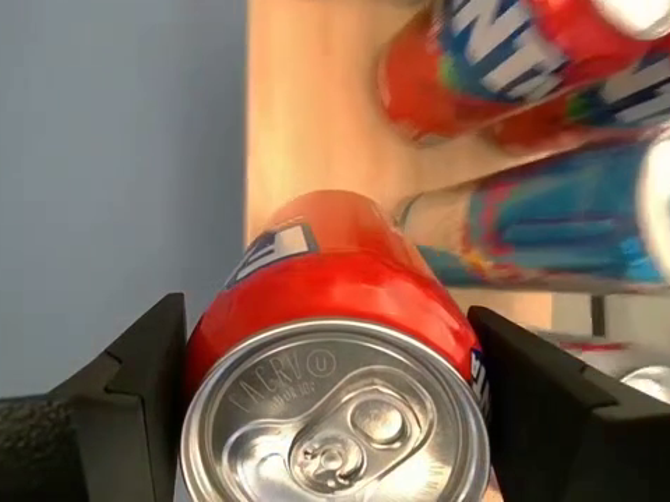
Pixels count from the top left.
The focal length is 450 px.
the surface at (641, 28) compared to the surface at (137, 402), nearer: the surface at (137, 402)
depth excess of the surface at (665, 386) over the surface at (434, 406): 80 millimeters
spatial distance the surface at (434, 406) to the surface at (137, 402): 42 millimeters
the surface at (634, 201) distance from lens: 135 millimeters
